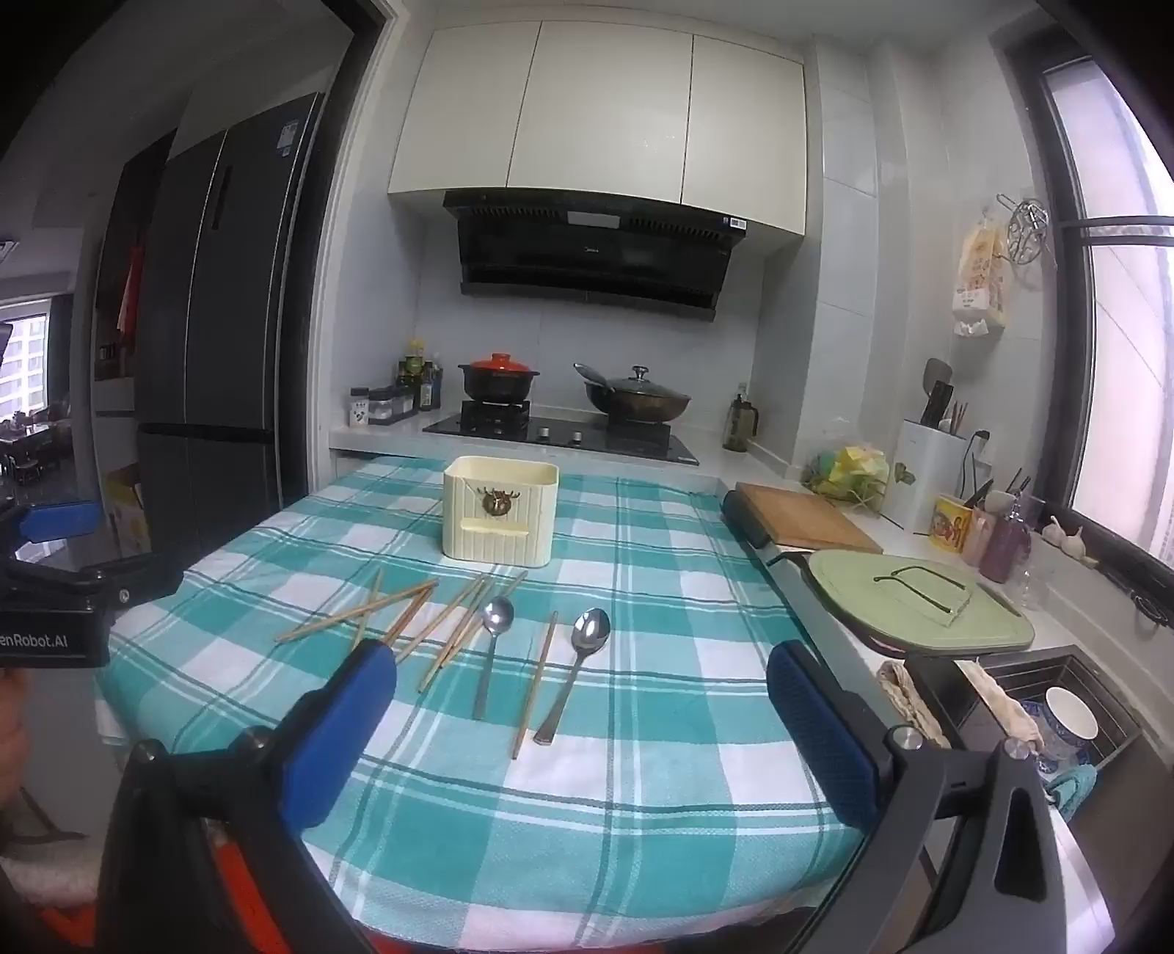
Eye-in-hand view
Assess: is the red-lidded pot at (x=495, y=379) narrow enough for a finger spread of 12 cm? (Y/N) N
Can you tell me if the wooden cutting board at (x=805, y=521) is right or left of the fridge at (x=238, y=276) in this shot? right
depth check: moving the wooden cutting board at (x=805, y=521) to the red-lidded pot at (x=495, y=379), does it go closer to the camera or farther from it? farther
